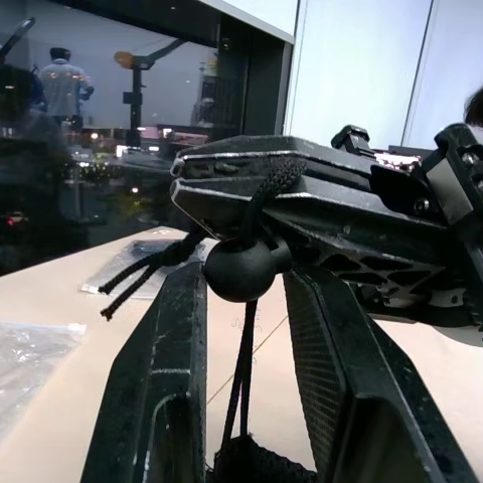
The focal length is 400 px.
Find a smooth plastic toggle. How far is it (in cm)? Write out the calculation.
Location: (243, 269)
Edges: (246, 249), (248, 301)
Size in pixels = √((248 - 246)² + (301 - 249)²) = 52 px
Real size ≈ 1.2 cm
Depth = focal length · real size / size in pixels = 400 · 1.2 / 52 = 9.2 cm
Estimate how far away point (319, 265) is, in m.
0.10
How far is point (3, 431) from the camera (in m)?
0.30
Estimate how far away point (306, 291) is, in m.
0.08
